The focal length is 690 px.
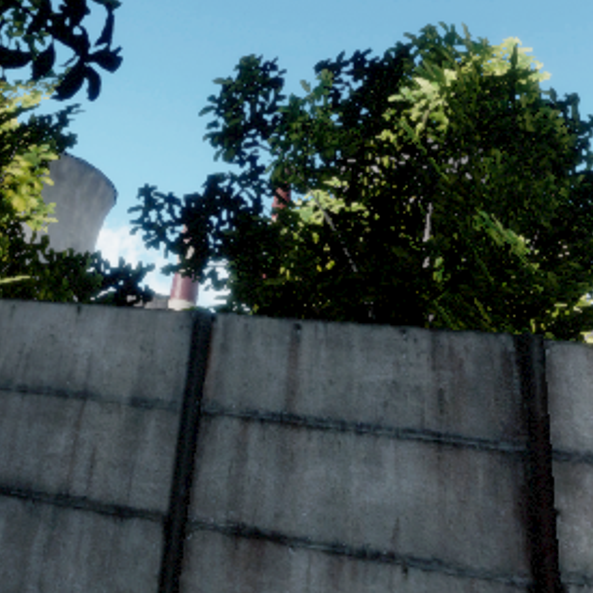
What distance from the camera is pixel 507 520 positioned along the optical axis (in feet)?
20.1

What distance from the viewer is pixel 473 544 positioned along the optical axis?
6.10 metres

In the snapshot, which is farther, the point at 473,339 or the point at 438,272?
the point at 438,272

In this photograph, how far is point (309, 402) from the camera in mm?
6528

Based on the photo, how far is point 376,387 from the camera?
6.50 meters

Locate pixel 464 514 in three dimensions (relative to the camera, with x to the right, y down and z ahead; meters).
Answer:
(1.25, 1.67, 6.17)

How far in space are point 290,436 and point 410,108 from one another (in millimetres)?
7333

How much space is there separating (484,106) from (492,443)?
745 cm

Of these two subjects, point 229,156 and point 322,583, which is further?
point 229,156

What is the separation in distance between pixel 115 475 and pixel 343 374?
231 centimetres

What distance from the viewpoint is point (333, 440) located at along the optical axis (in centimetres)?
641

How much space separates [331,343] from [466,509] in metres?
1.67

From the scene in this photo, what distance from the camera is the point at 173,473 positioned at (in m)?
6.48

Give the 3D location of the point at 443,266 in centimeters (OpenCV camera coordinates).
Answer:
(206, -53, 1084)

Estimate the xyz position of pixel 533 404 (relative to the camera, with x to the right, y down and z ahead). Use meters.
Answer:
(1.85, 0.81, 6.29)

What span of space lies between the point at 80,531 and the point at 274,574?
5.84ft

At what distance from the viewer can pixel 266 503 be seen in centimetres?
633

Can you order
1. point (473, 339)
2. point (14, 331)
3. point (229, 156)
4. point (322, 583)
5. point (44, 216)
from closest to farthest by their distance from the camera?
point (322, 583)
point (473, 339)
point (14, 331)
point (229, 156)
point (44, 216)

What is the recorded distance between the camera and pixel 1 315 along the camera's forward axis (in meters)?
7.11

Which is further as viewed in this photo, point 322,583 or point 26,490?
point 26,490

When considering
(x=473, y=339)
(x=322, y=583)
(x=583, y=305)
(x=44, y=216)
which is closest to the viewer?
(x=322, y=583)

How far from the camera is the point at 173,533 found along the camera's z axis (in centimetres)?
629

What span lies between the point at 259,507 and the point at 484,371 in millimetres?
2246
